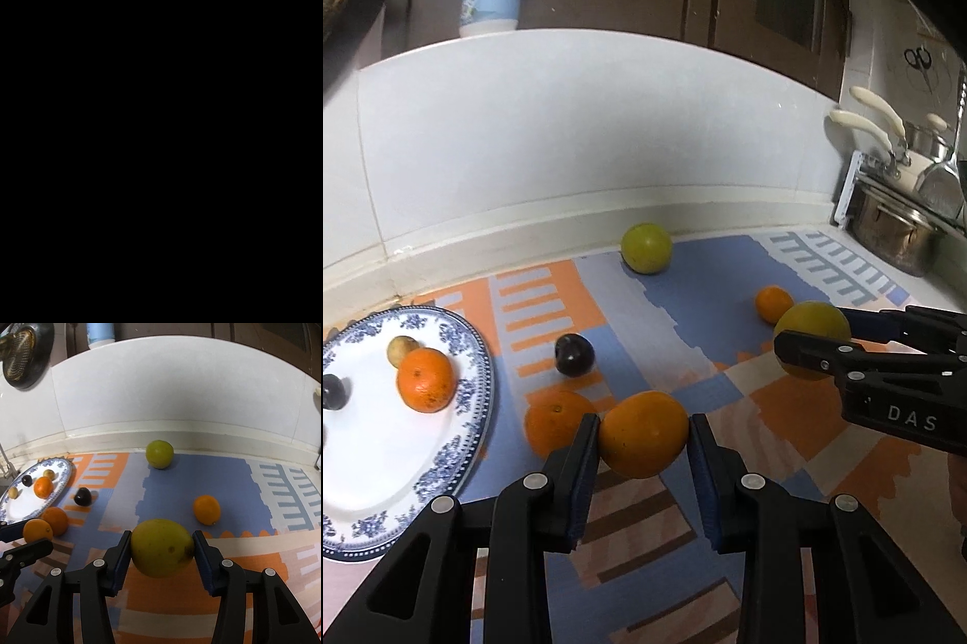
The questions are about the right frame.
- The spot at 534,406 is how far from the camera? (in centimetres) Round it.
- 15 cm
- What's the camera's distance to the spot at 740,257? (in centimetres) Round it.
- 36 cm
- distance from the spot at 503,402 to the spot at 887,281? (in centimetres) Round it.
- 51 cm
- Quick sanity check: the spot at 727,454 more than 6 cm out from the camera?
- yes
